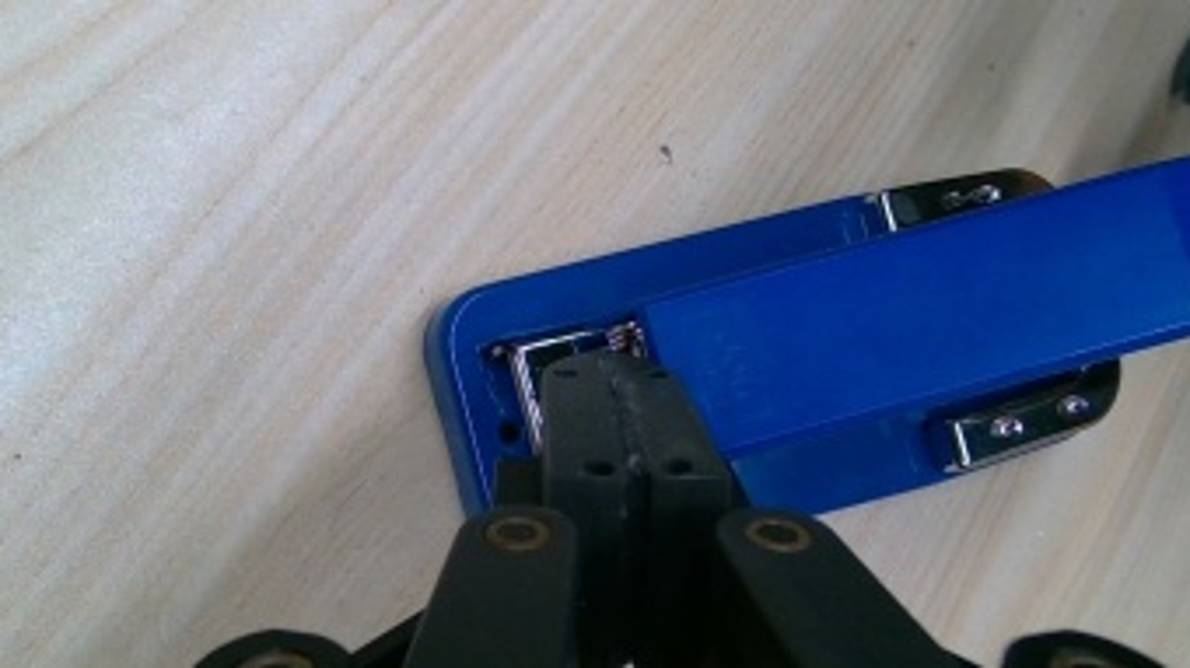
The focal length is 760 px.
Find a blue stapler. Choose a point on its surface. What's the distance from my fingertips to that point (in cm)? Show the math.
Where the fingertips would meet: pixel (621, 433), depth ~ 11.2 cm
Blue stapler: pixel (894, 327), depth ~ 9.4 cm
Ahead = object depth - fingertip depth = 9.4 - 11.2 = -1.8 cm
Right of the fingertips ~ 3.2 cm
Down from the fingertips ~ -1.4 cm
Distance = sqrt(ahead**2 + right**2 + down**2) = sqrt((-1.8)**2 + 3.2**2 + (-1.4)**2) = 3.9 cm
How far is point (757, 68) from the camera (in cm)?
15.5
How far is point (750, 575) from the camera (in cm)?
6.9
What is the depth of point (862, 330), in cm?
9.4
